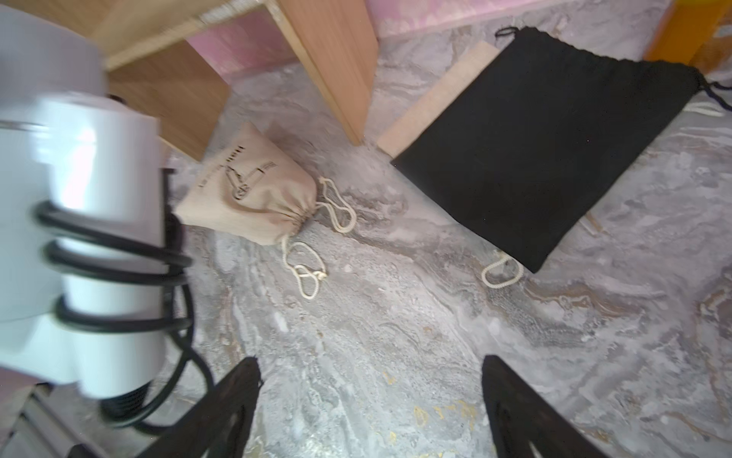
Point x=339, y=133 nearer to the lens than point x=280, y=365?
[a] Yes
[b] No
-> b
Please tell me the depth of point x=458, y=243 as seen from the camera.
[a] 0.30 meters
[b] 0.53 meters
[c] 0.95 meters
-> a
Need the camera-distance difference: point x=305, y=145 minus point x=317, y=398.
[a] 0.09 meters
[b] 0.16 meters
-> b
